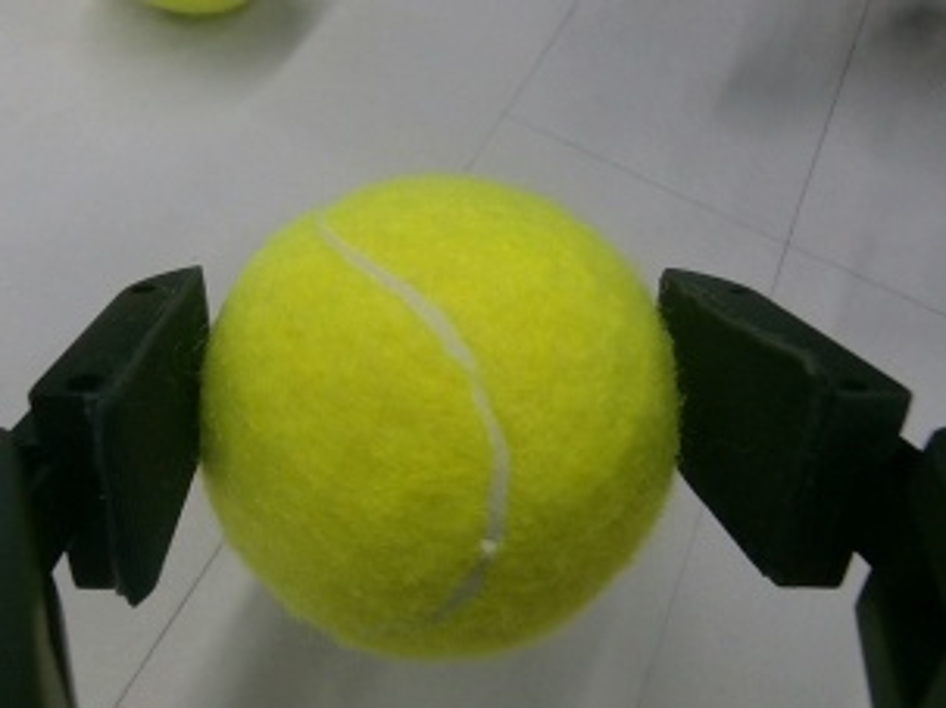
**Depth to the tennis ball @ 438,382, please.
Options: 4.9 cm | 8.1 cm**
8.1 cm

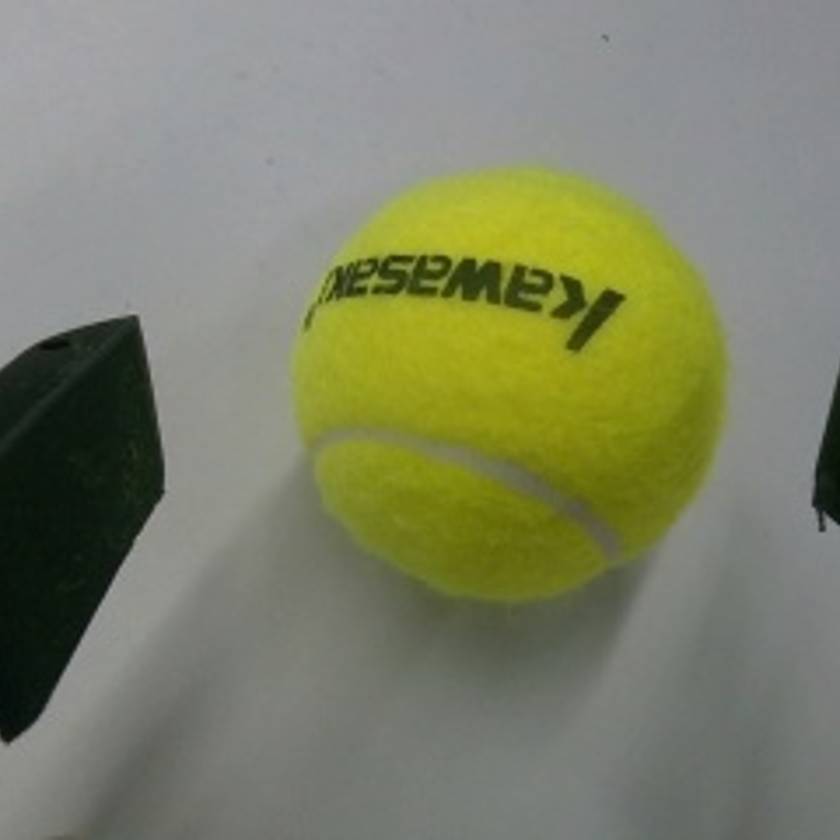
**Depth to the tennis ball, please.
Options: 9.0 cm | 5.1 cm**
9.0 cm

